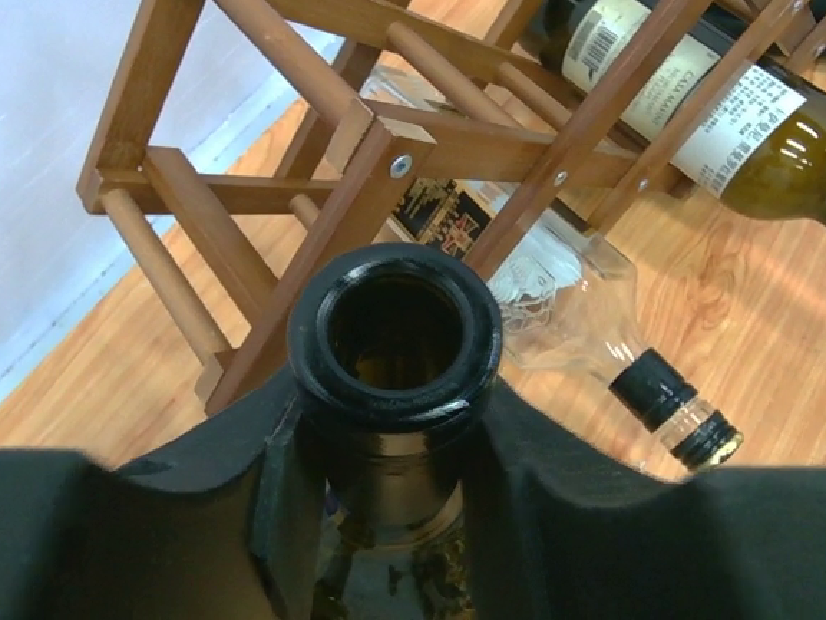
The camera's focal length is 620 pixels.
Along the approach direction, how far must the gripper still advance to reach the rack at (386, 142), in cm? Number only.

5.1

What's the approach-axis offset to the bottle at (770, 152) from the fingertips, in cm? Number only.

17.3

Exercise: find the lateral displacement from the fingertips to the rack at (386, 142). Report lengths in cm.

left 0.4

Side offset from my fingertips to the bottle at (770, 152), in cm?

right 18.7

